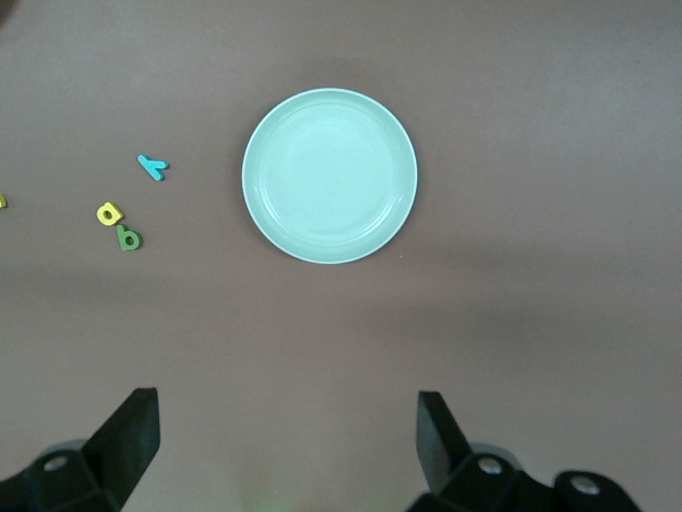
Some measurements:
State the gripper-frame displacement from the fingertips to the green plate at pixel (330, 174).
=> The fingertips will meet the green plate at pixel (330, 174) after a gripper-frame move of 2.5cm right, 9.5cm up and 36.7cm forward.
